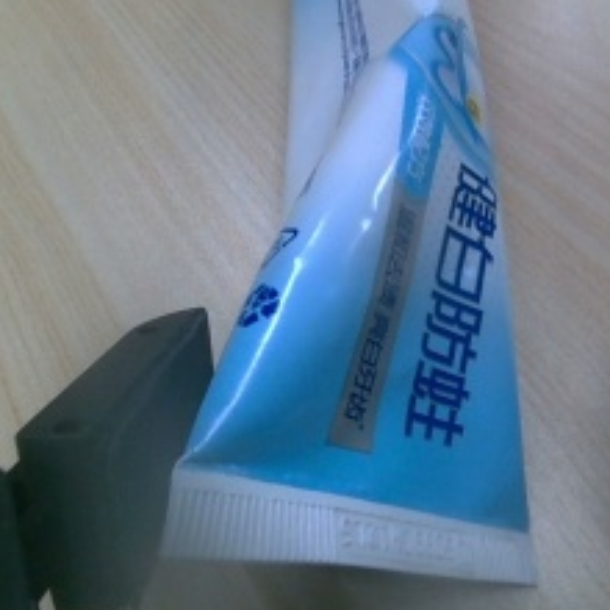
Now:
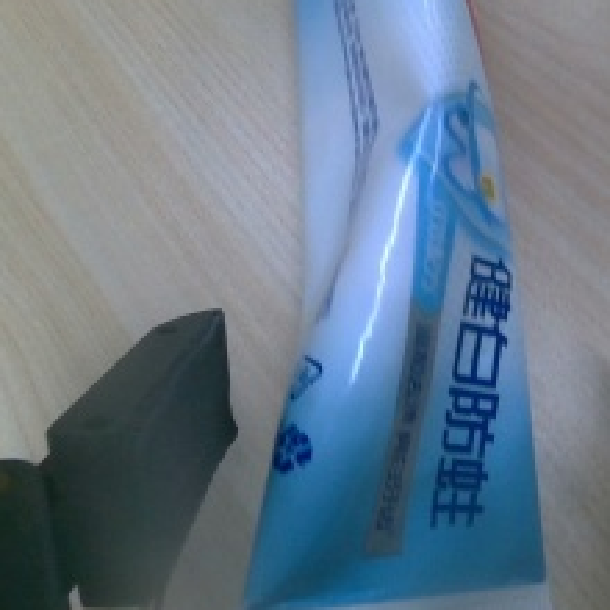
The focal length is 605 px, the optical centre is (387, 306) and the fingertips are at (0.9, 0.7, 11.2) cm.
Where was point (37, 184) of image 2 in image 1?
[19, 134]
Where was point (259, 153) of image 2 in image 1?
[247, 116]
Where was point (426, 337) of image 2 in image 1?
[409, 222]
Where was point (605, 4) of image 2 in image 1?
[586, 12]
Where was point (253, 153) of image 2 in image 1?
[241, 116]
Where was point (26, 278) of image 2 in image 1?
out of view
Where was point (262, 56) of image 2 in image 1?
[256, 38]
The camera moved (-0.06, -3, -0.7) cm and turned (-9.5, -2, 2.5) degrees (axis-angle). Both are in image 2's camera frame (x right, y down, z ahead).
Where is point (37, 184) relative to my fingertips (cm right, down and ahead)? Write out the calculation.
Same point in image 1: (19, 134)
Lens distortion: small
Corrected for the turn = (19, 134) rotated by (9.5, 2, -2.5) degrees = (16, 41)
Shift in y = 41 − 184 = -143 px
Pixels from centre = 41 − 306 = -265 px
Depth = (focal length × move down − pixels from centre × move ahead) / shift = (605 × (-3) − (-265) × (-0.7)) / (-143) = (-1815 − 185.5) / (-143) = -2000.5 / (-143) = 14.0 cm
Right of the camera = (x − centre x) × depth / focal length = (37 − 387) × 14.0 / 605 = -8.1 cm
Down from the camera = (y − centre y) × depth / focal length = (184 − 306) × 14.0 / 605 = -2.8 cm
Offset = (right, down, depth) − fingertips = (-8.1, -2.8, 14.0) − (0.9, 0.7, 11.2) = (-9.0, -3.5, 2.8) cm
Would the fingertips close on that exact spot? no
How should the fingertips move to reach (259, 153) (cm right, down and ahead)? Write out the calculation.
Same point in image 1: (247, 116)
Lens distortion: small
Corrected for the turn = (247, 116) rotated by (9.5, 2, -2.5) degrees = (249, 7)
Shift in y = 7 − 153 = -146 px
Pixels from centre = 7 − 306 = -299 px
Depth = (focal length × move down − pixels from centre × move ahead) / shift = (605 × (-3) − (-299) × (-0.7)) / (-146) = (-1815 − 209.3) / (-146) = -2024.3 / (-146) = 13.9 cm
Right of the camera = (x − centre x) × depth / focal length = (259 − 387) × 13.9 / 605 = -2.9 cm
Down from the camera = (y − centre y) × depth / focal length = (153 − 306) × 13.9 / 605 = -3.5 cm
Offset = (right, down, depth) − fingertips = (-2.9, -3.5, 13.9) − (0.9, 0.7, 11.2) = (-3.8, -4.2, 2.7) cm
Would the fingertips close on that exact spot? no
